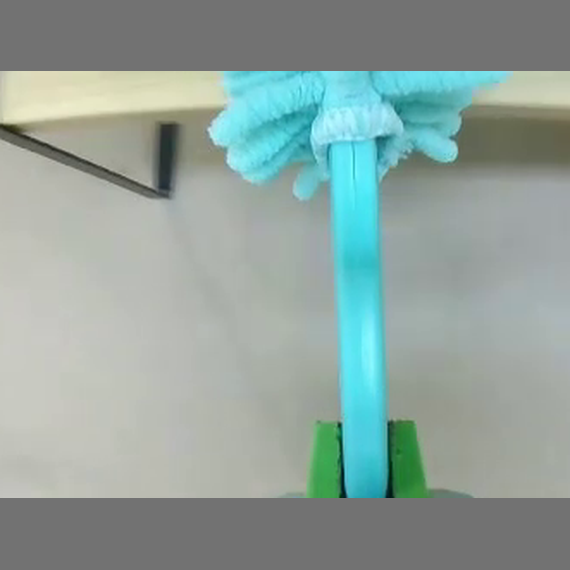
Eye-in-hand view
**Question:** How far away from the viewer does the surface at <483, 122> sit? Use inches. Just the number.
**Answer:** 13.3

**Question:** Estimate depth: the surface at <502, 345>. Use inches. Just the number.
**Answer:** 13.1

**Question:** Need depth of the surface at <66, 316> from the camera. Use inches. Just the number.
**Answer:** 15.3

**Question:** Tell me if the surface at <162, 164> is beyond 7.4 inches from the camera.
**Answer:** yes

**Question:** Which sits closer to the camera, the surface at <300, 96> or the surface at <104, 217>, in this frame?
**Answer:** surface at <300, 96>

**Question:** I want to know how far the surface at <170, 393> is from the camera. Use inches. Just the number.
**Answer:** 14.7

